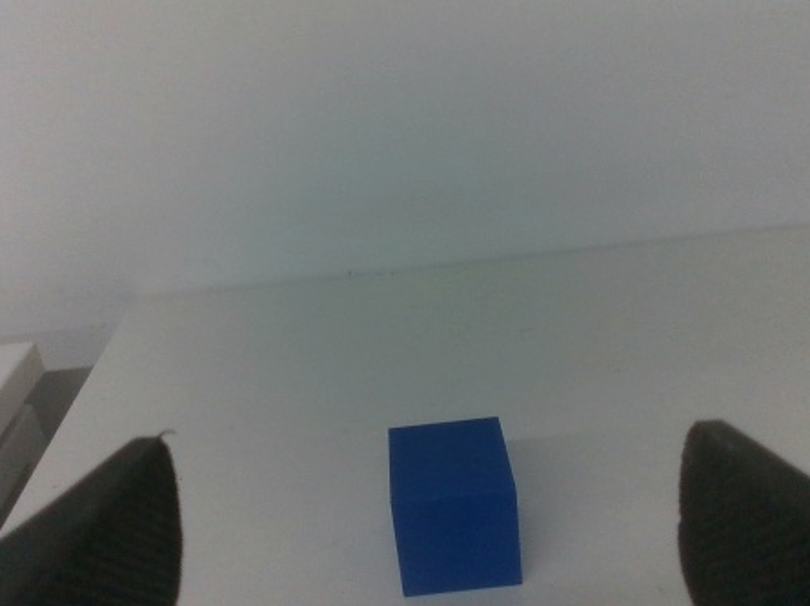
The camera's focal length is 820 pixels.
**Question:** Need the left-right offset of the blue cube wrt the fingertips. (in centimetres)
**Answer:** Right: 1.5 centimeters.

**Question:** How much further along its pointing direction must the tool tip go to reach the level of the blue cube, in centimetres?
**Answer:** 17.0 centimeters.

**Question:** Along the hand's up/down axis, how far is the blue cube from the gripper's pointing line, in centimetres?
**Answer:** Down: 12.4 centimeters.

